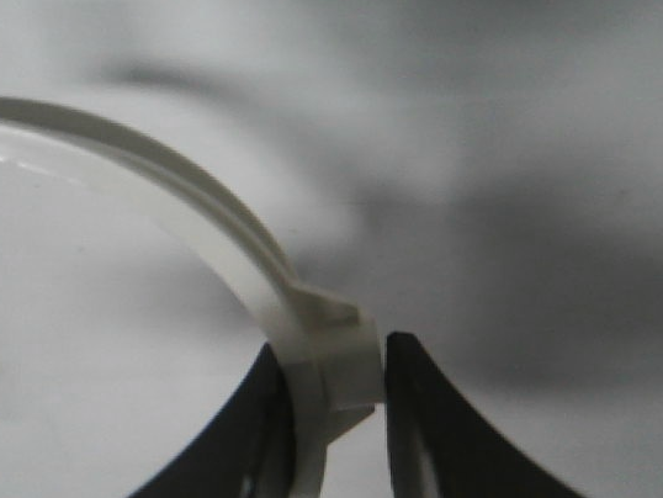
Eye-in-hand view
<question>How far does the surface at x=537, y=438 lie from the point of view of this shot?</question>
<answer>I'd estimate 0.179 metres.</answer>
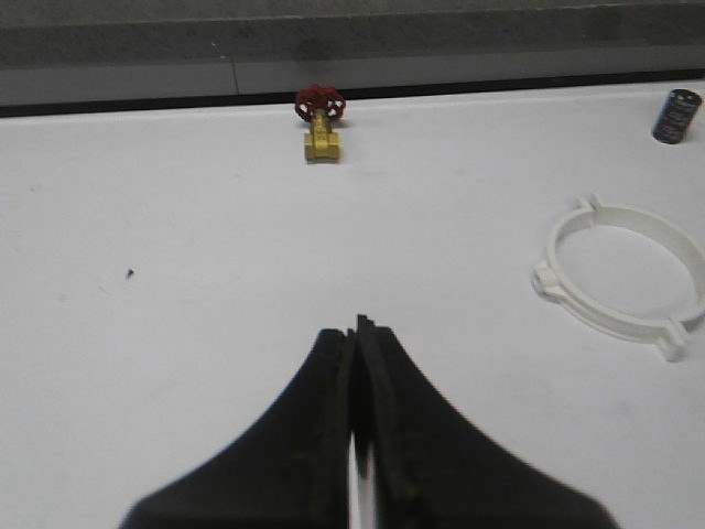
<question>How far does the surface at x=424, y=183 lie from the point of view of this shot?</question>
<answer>I'd estimate 0.510 metres.</answer>
